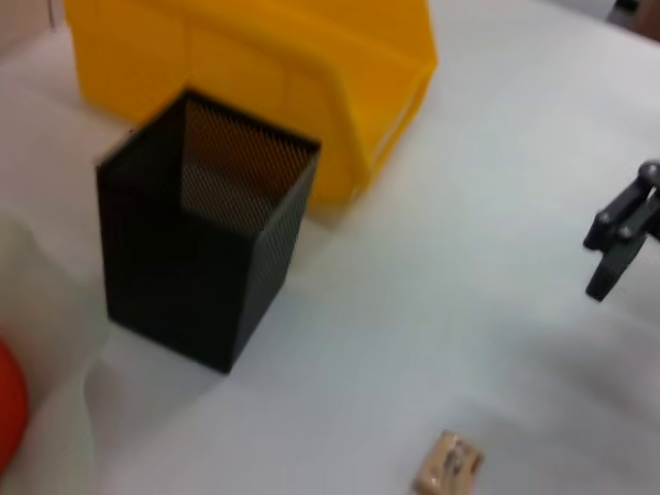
what is distance of the eraser at pixel x=451, y=467 to the camera
Give it in metres. Just the number. Answer: 0.299
Are the camera and the pen holder at pixel x=197, y=259 separated by more than 0.1 m? Answer yes or no. Answer: yes
How far is the eraser at pixel x=451, y=467 away from the trash can at pixel x=259, y=72? Give it in metres. Just the number. Answer: 0.228
Quick one: depth of the surface at x=48, y=411? Give it in metres. Just the number. Answer: 0.248
